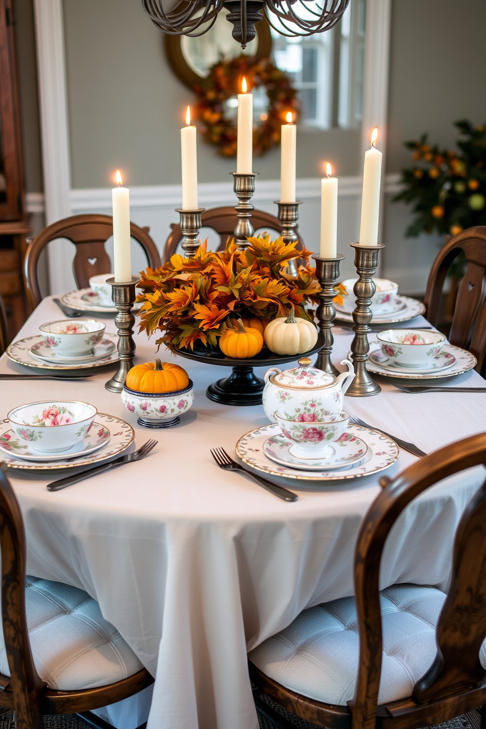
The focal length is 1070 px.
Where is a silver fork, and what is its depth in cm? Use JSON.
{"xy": [103, 467], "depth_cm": 179.2}
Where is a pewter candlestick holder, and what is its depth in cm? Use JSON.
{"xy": [363, 318], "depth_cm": 214.8}
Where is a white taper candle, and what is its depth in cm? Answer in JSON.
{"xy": [371, 195], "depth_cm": 205.9}
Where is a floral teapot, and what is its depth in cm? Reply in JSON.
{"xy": [305, 392], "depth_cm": 178.7}
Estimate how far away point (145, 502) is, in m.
1.69
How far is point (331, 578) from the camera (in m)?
1.74
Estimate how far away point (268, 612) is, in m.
1.73
